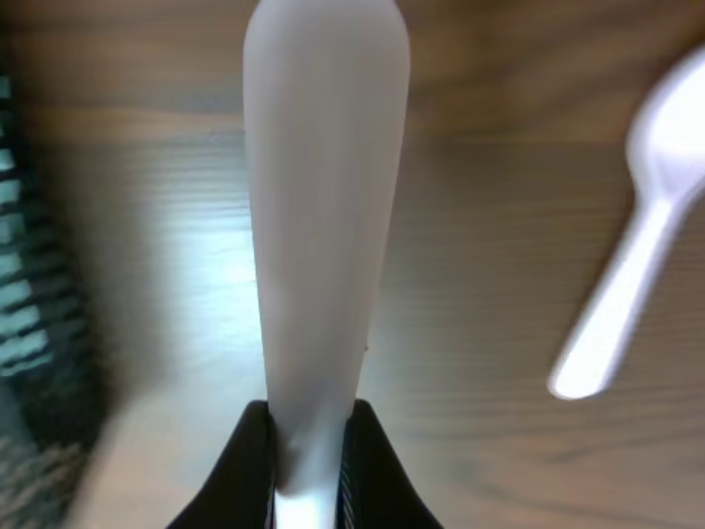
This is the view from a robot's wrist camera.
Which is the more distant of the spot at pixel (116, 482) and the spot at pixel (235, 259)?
The farther one is the spot at pixel (116, 482).
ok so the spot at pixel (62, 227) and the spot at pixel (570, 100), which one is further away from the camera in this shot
My answer is the spot at pixel (62, 227).
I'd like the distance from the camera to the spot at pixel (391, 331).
Maybe 9 in.
